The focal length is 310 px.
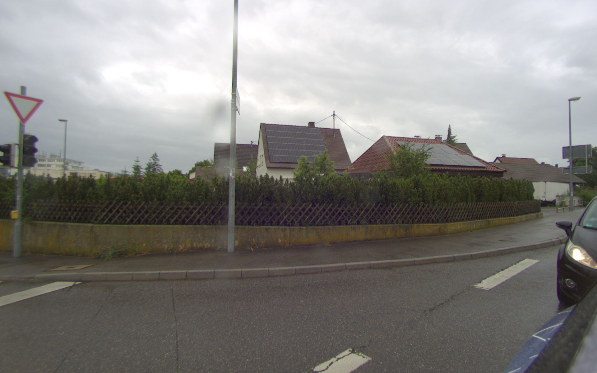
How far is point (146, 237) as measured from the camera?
7754 mm

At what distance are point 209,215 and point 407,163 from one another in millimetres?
9576

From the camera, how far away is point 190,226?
776cm

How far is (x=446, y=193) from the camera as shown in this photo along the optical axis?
967 cm

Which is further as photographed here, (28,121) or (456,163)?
(456,163)

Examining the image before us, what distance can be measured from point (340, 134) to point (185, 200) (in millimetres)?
29254

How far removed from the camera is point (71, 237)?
7.95 meters

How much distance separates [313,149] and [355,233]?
81.6 ft

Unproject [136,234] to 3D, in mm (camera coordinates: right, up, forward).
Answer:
(-3958, -1242, 7758)

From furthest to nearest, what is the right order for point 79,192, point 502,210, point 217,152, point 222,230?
1. point 217,152
2. point 502,210
3. point 79,192
4. point 222,230

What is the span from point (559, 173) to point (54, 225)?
44.8 meters

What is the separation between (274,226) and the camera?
7.77 metres

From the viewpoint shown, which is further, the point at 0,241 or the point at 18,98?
the point at 0,241

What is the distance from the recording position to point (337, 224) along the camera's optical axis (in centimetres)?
832

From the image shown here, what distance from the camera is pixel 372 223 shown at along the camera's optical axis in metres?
8.66

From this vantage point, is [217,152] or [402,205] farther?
[217,152]

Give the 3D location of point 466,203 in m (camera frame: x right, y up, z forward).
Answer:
(5.72, -0.67, 10.28)

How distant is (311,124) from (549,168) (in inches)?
1115

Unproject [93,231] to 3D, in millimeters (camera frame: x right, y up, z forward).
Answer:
(-5061, -1177, 7780)

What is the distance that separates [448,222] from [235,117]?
6.91 meters

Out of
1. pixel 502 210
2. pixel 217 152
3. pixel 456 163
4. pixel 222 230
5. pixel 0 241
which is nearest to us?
pixel 222 230

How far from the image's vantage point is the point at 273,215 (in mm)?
7862

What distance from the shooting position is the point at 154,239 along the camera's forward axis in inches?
305
